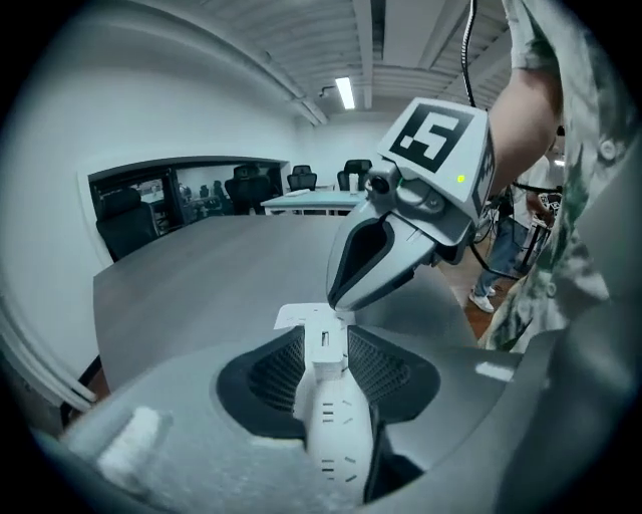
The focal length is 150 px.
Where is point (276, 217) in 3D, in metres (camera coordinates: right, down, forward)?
(-0.212, -0.171, 0.678)

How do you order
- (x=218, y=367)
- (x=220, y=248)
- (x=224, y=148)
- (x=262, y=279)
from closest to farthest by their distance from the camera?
(x=218, y=367), (x=262, y=279), (x=220, y=248), (x=224, y=148)

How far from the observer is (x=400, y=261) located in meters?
0.118

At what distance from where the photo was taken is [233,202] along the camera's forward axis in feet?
4.745

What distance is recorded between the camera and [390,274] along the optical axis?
0.392 feet

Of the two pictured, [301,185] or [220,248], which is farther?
[301,185]

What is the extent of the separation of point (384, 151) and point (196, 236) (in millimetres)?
694

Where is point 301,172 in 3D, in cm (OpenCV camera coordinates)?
(-32.3, -129.2, 220.8)

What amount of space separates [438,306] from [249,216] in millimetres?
832

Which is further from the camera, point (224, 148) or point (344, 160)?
point (344, 160)

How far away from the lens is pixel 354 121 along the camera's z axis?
108.25 inches

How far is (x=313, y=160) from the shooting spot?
3.360 meters

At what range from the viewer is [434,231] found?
10.8 cm

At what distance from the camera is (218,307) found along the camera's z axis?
0.642ft

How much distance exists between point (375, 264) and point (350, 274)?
30 mm

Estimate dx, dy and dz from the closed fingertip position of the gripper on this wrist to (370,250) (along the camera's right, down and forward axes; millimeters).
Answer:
(43, -57, 45)

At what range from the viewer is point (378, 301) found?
0.203 meters

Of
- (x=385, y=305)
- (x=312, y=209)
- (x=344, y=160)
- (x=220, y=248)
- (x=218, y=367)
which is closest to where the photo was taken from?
(x=218, y=367)

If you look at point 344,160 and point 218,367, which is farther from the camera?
point 344,160

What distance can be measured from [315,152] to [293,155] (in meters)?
0.565

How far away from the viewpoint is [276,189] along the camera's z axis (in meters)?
3.154

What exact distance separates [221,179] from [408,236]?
7.738ft

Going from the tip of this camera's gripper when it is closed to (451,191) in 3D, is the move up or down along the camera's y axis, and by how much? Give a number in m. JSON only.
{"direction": "up", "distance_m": 0.100}

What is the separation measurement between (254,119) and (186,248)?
8.156ft

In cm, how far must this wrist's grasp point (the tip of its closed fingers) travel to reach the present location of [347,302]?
2.9

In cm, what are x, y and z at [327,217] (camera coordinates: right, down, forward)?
(2.3, -15.3, 62.1)

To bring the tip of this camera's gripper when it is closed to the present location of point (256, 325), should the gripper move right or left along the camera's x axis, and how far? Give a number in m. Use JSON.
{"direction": "left", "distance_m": 0.091}
